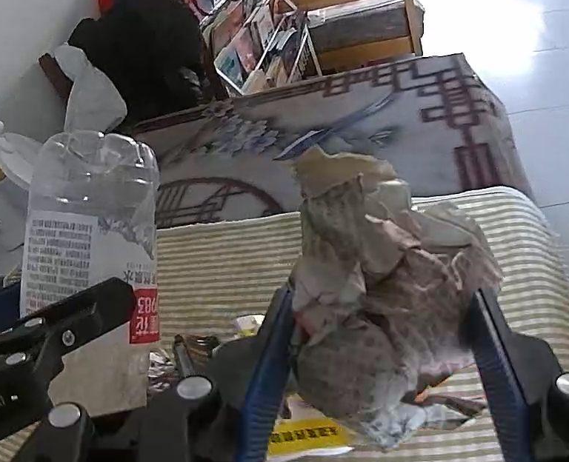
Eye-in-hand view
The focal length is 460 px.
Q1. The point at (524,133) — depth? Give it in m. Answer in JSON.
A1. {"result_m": 1.592}

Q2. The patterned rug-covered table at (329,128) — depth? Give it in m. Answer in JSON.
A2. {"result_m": 0.642}

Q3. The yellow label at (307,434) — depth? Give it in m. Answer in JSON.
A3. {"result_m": 0.292}

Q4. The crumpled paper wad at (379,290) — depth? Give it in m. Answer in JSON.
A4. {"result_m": 0.115}

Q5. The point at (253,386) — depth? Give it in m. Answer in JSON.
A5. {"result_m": 0.085}

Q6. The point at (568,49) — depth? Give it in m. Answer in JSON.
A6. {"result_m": 1.928}

